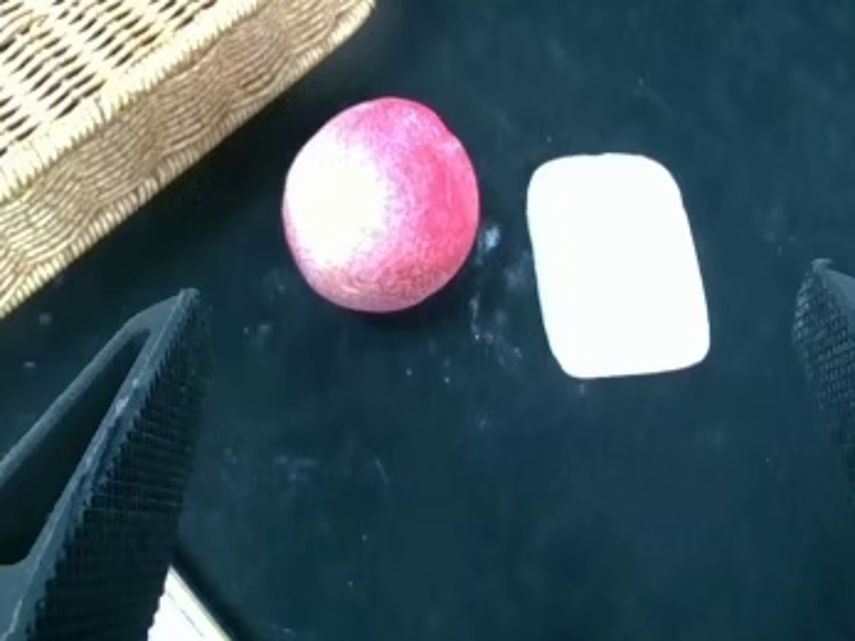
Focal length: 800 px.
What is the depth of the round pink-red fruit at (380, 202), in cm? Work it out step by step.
Physical span: about 7.0 cm
Edge pixels: (380, 99), (380, 311)
Span in the image = 311 - 99 = 212 px
Distance from the camera = focal length * physical span / span in the image = 800 * 7.0 / 212 = 26.4 cm
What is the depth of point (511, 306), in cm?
31.2
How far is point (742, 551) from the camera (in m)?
0.299
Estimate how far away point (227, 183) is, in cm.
31.2
